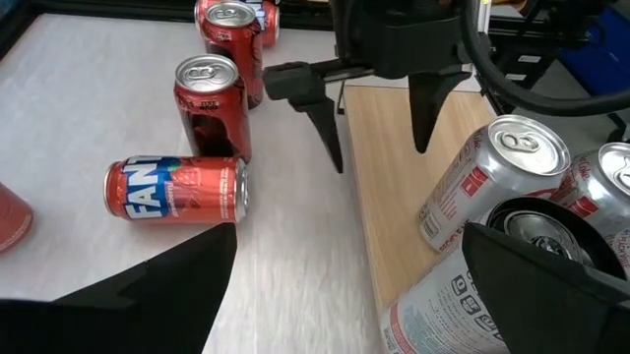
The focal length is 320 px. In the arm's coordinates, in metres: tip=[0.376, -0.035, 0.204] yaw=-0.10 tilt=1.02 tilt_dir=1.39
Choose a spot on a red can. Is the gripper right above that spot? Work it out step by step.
Red can: pixel (160, 188)
Spot straight below the gripper: (302, 351)
Offset right in the picture ≈ -0.133 m
Offset up in the picture ≈ 0.115 m
Picture right, in the arm's axes = (cos(yaw), sin(yaw)) = (cos(-0.10), sin(-0.10)) = (0.995, -0.100)
Picture up, in the arm's axes = (-sin(yaw), cos(yaw)) = (0.100, 0.995)
Move = offset right × picture right + offset up × picture up = -0.133 × (0.995, -0.100) + 0.115 × (0.100, 0.995) = (-0.121, 0.128) m
Goal = tip + move = (0.376, -0.035) + (-0.121, 0.128) = (0.255, 0.093) m
Length of the move = √((-0.121)² + 0.128²) = 0.176 m
Lined up (within 0.02 m)? 0.176 ≥ 0.02, so no
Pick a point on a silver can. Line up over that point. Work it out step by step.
Silver can: pixel (510, 163)
Spot straight below the gripper: (302, 351)
Offset right in the picture ≈ 0.116 m
Offset up in the picture ≈ 0.078 m
Picture right, in the arm's axes = (cos(yaw), sin(yaw)) = (cos(-0.10), sin(-0.10)) = (0.995, -0.100)
Picture up, in the arm's axes = (-sin(yaw), cos(yaw)) = (0.100, 0.995)
Move = offset right × picture right + offset up × picture up = 0.116 × (0.995, -0.100) + 0.078 × (0.100, 0.995) = (0.123, 0.066) m
Goal = tip + move = (0.376, -0.035) + (0.123, 0.066) = (0.499, 0.031) m
Length of the move = √(0.123² + 0.066²) = 0.140 m
Already lined up (within 0.02 m)? 0.140 ≥ 0.02, so no
